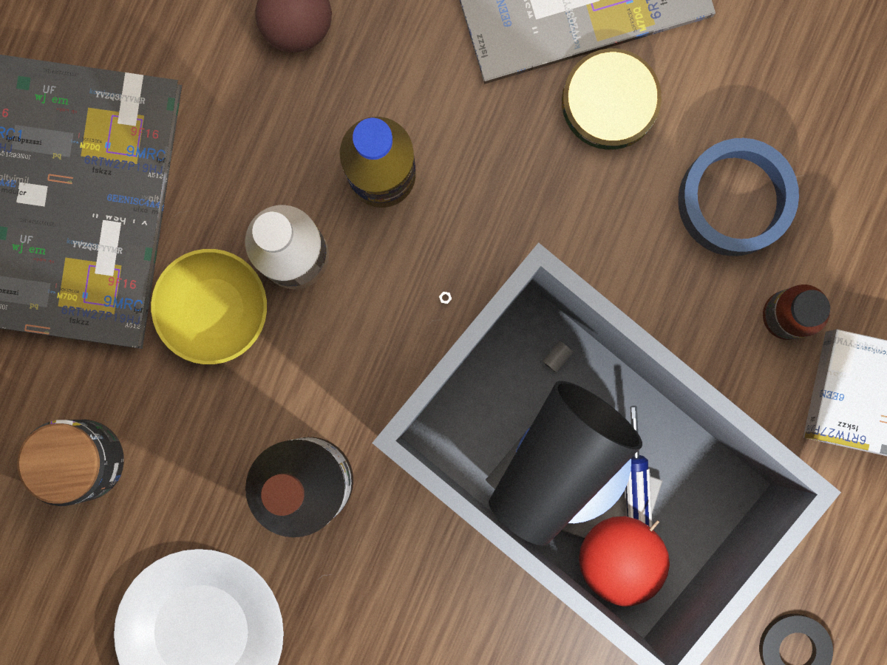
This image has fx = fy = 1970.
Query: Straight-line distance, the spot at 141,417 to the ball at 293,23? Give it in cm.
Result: 37 centimetres
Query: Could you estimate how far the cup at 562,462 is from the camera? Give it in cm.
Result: 151 centimetres
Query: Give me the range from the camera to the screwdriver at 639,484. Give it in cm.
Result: 167 centimetres
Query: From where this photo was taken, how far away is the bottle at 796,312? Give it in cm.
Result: 161 centimetres
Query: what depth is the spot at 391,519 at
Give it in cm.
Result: 172 centimetres
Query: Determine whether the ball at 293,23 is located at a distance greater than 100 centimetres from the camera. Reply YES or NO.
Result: YES
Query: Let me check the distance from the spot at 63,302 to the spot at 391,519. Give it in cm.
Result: 34 centimetres
